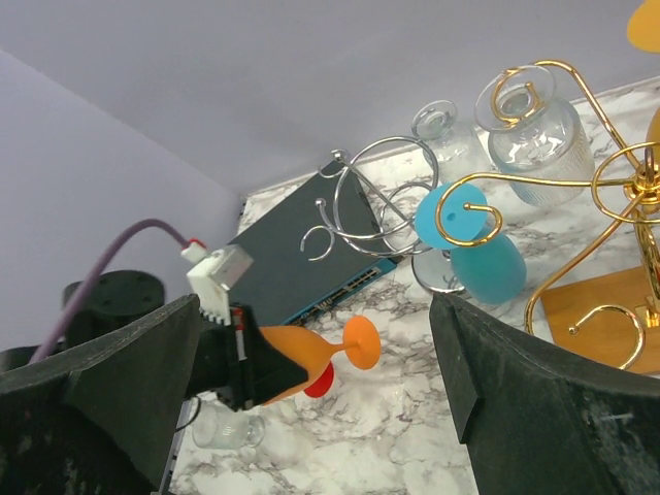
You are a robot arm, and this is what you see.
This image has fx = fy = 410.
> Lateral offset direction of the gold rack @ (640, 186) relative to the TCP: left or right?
right
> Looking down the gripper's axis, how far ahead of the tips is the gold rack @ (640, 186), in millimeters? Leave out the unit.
99
